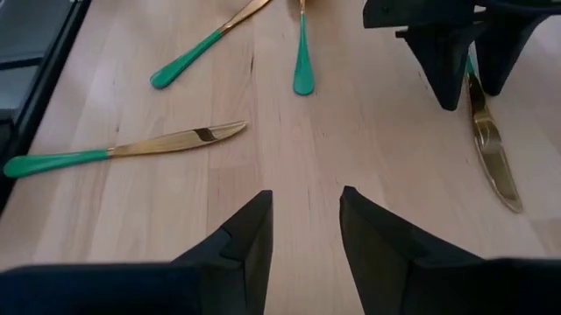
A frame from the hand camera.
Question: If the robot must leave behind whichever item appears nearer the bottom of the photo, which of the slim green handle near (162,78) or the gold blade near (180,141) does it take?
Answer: The slim green handle

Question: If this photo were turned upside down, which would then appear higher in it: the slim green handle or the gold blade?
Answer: The gold blade

